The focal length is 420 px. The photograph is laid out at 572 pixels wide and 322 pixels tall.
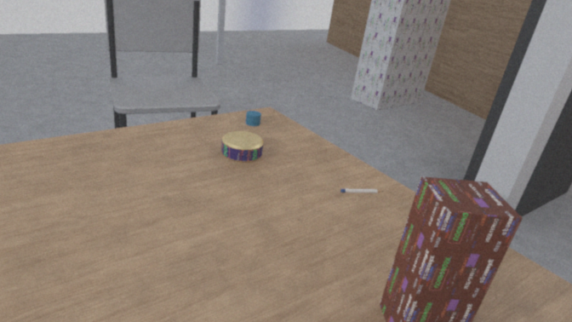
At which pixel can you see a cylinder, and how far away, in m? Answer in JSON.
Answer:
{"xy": [253, 118], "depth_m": 1.006}

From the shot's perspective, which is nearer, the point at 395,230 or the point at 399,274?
the point at 399,274

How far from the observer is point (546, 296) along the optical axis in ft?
1.978

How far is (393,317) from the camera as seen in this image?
0.495 meters

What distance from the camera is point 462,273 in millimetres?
435

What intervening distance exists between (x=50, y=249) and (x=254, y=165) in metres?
0.398

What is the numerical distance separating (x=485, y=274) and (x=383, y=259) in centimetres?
20.1

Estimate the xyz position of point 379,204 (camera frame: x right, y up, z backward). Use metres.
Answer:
(0.167, -0.079, -0.766)

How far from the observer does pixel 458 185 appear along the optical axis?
45.0cm

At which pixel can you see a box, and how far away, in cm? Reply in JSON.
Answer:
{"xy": [446, 262], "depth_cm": 42.7}

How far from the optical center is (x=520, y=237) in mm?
2053

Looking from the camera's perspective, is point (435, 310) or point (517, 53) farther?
point (517, 53)

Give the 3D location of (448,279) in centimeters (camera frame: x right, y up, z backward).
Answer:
(16.6, -12.2, -43.8)

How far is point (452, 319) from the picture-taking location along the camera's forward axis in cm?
46.6

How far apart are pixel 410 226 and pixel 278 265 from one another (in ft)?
0.652

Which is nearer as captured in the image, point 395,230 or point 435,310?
point 435,310

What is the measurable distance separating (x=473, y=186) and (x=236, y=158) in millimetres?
484

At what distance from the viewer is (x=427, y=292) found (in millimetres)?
444

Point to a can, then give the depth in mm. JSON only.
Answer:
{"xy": [242, 146], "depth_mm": 826}

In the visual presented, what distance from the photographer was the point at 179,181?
29.30 inches
